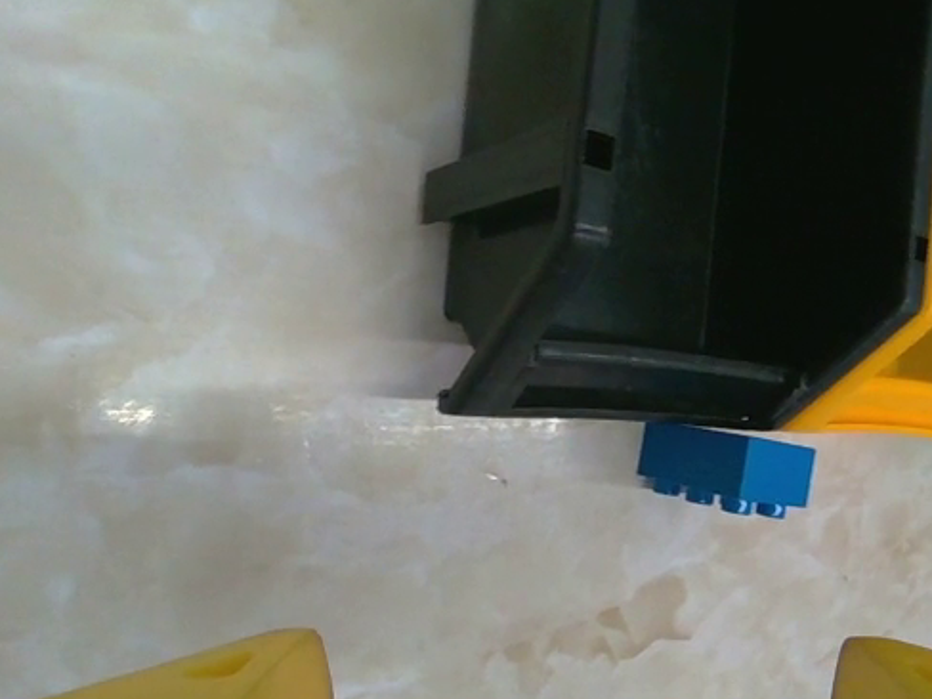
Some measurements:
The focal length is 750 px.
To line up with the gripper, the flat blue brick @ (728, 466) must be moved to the left in this image.
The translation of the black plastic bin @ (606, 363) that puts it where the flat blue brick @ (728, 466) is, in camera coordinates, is 3.8 cm to the right, 2.9 cm down and 3.2 cm forward.
